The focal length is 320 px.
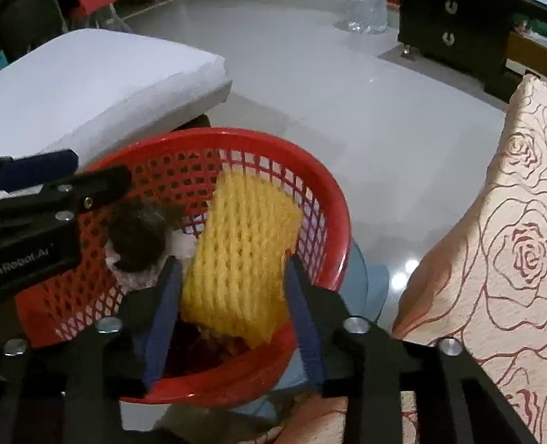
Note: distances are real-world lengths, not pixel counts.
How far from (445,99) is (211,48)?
3.995ft

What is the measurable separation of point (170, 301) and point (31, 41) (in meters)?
2.347

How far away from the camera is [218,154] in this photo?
25.5cm

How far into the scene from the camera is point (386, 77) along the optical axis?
1.159 meters

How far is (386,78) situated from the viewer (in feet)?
3.785

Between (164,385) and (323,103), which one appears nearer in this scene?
(164,385)

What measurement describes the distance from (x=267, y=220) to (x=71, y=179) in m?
0.096

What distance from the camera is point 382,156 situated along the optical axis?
0.878 meters

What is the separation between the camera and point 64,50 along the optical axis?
586mm

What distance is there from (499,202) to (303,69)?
1.195 metres

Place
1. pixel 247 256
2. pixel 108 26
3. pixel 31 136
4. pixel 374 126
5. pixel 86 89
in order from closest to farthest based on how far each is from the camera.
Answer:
pixel 247 256 → pixel 31 136 → pixel 86 89 → pixel 374 126 → pixel 108 26

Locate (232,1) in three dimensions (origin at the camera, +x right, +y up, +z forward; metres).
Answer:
(-0.296, 1.837, 2.238)

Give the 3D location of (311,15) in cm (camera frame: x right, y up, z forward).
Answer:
(27.9, 130.0, 175.0)

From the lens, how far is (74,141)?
348 millimetres

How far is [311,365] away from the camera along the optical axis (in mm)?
80

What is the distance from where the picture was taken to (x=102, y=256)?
24.2cm

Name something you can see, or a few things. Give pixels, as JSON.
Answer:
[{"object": "yellow foam net", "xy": [242, 257]}]

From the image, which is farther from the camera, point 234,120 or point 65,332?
point 234,120
